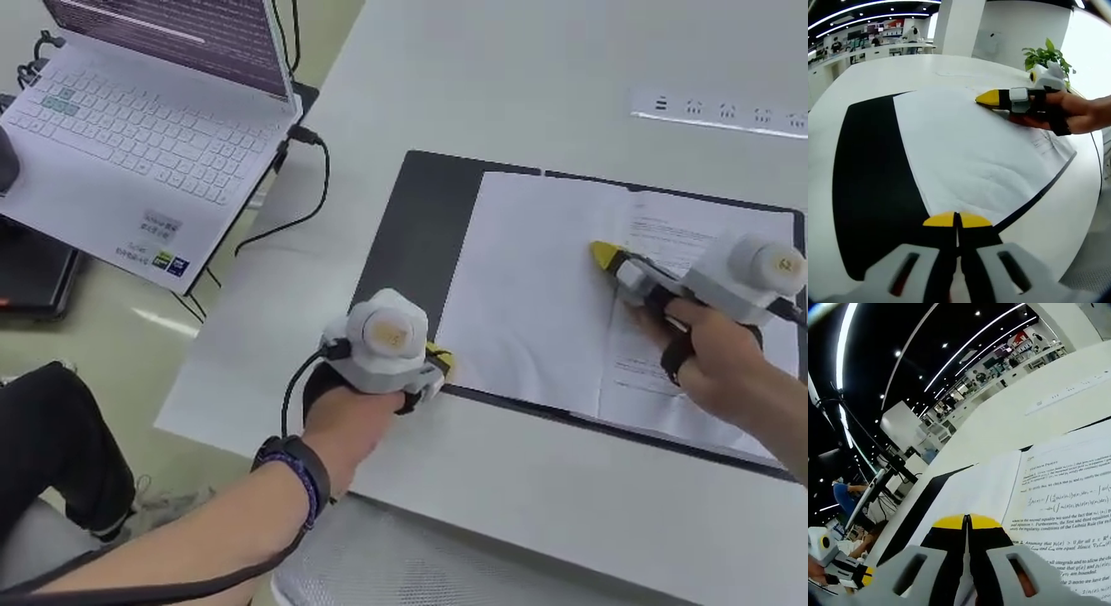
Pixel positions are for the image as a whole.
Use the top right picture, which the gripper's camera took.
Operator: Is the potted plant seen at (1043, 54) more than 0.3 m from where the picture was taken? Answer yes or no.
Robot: yes
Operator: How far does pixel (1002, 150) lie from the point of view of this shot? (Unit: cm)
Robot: 18.9 cm
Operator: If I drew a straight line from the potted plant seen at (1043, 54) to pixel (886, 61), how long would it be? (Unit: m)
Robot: 0.976 m
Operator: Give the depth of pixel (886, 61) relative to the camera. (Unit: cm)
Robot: 53.2 cm
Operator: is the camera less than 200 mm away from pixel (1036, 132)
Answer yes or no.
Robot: no
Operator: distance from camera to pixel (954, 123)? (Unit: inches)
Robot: 8.5 in
